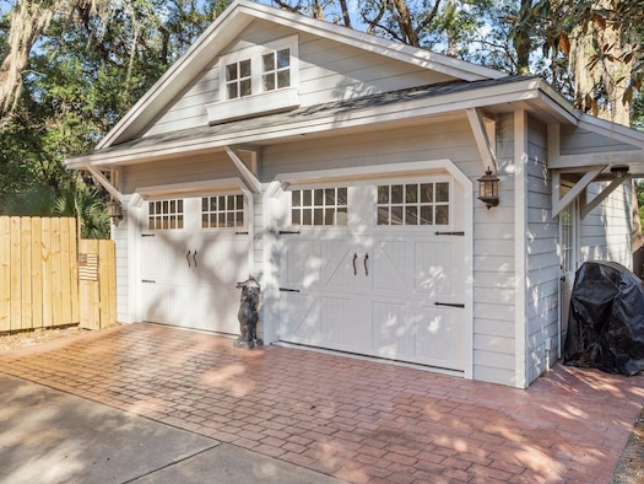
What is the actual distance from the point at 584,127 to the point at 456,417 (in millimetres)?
3097

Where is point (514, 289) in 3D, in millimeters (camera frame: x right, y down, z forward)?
(1730, 423, 4607)

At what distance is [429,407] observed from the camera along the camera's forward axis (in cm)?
419

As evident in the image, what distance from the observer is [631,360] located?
5.08m

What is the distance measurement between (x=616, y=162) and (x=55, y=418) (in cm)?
524

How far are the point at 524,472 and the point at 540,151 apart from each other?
3114 mm

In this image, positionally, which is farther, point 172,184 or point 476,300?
point 172,184

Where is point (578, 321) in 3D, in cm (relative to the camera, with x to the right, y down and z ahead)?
(269, 83, 536)

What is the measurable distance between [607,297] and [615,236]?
14.3ft

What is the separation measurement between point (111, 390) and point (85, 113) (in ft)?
28.0

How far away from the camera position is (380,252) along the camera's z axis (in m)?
5.51

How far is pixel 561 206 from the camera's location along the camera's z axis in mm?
5057

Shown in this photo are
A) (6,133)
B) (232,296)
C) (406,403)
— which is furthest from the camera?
(6,133)

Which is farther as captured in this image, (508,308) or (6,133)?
(6,133)

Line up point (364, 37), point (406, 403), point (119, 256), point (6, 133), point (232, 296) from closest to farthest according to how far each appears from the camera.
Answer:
point (406, 403) → point (364, 37) → point (232, 296) → point (119, 256) → point (6, 133)

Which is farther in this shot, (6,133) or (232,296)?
(6,133)

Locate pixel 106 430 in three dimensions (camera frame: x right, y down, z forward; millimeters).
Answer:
(-1547, 1352, 3828)

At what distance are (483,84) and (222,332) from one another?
4582 mm

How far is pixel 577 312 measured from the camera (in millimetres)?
5366

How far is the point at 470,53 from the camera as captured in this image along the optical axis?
48.7 feet

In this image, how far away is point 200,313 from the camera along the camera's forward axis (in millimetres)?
7311

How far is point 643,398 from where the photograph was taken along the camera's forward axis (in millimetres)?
4335

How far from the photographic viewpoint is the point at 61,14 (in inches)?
376
